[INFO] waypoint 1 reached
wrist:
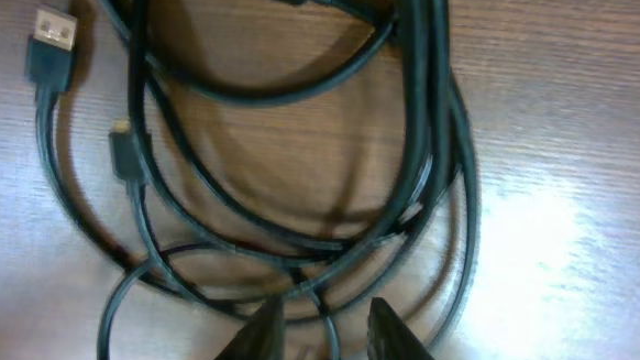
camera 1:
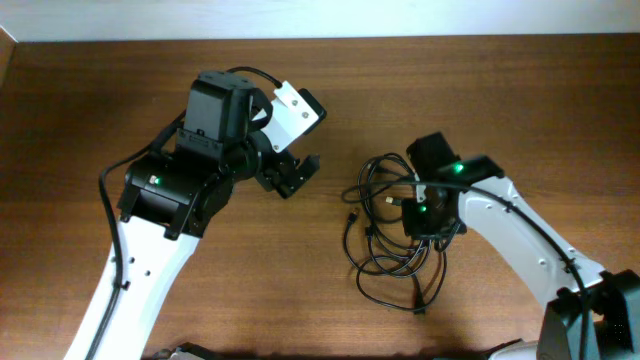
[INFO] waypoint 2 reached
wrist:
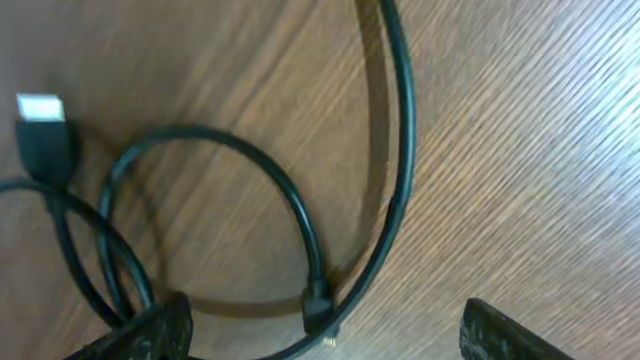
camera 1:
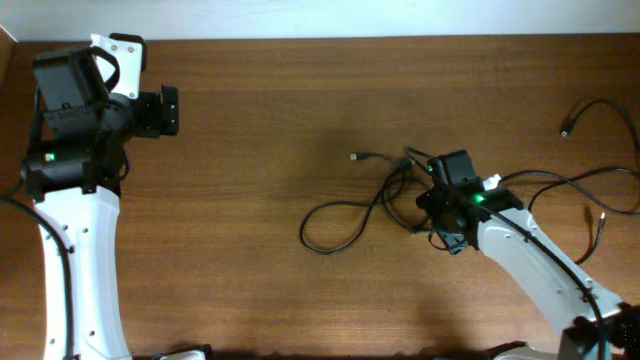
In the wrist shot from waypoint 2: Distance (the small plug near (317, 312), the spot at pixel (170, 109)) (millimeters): 111
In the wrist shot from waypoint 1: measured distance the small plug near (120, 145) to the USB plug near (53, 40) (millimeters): 50
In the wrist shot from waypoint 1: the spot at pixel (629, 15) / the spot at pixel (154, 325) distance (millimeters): 271
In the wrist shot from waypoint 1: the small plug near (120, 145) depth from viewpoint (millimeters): 145
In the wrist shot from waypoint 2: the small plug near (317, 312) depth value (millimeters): 157
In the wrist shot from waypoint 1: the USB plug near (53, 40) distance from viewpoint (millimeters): 145
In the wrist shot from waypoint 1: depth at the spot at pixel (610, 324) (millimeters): 177
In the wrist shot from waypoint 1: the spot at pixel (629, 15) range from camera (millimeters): 124
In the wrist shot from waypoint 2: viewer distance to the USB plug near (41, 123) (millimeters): 160
